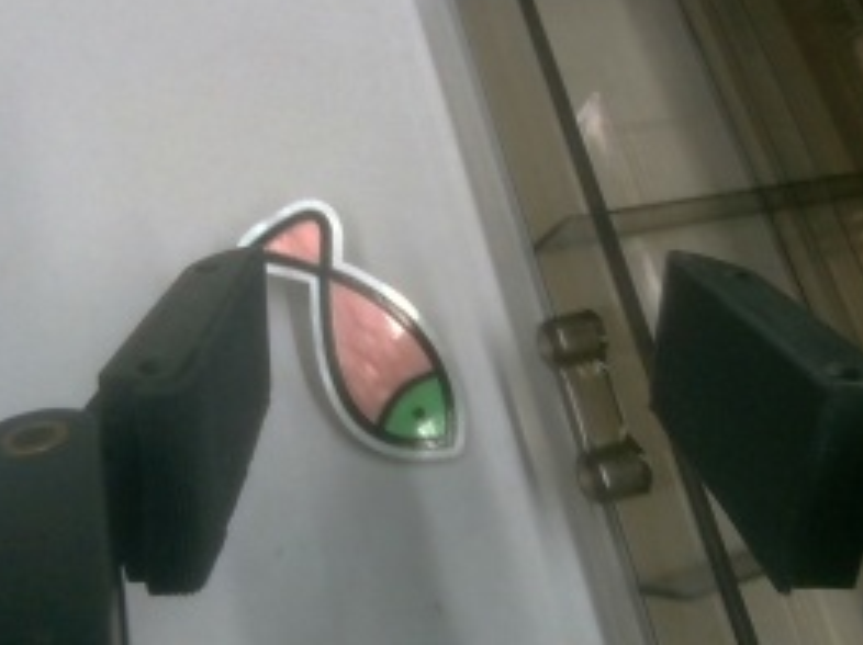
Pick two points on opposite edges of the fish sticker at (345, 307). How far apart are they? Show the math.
Physical span ≈ 5.7 cm
Opposite edges: (290, 209), (431, 459)
Span in pixels = √((431 - 290)² + (459 - 209)²) = 287 px
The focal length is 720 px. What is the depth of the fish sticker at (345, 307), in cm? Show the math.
Depth = focal length · physical span / span in pixels = 720 · 5.7 / 287 = 14.3 cm
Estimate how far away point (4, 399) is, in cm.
12.3
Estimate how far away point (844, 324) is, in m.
0.174
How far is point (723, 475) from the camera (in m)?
0.080
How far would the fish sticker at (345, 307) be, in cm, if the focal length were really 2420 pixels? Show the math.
Depth = focal length · physical span / span in pixels = 2420 · 5.7 / 287 = 48.1 cm
